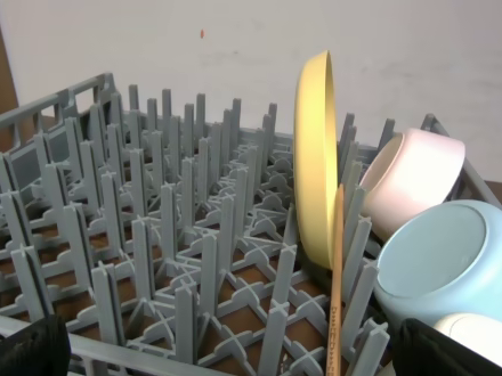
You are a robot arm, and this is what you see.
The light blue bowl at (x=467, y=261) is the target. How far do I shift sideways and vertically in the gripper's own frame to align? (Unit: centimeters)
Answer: It's 14.1 centimetres right and 5.4 centimetres down in the gripper's frame.
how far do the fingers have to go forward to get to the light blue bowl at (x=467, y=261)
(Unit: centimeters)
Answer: The light blue bowl is 11.3 centimetres ahead.
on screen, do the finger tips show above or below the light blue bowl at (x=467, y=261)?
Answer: In the shot, the finger tips are below the light blue bowl at (x=467, y=261).
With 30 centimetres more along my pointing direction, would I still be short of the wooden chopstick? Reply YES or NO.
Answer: NO
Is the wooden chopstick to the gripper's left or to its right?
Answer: Right, I think.
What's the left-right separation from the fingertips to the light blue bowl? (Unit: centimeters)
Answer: 14.1 centimetres right.
